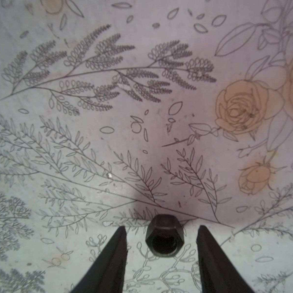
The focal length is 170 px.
fingertip move to the black hex nut at <164, 238> - 0.2 cm right, 0.5 cm down and 0.3 cm forward
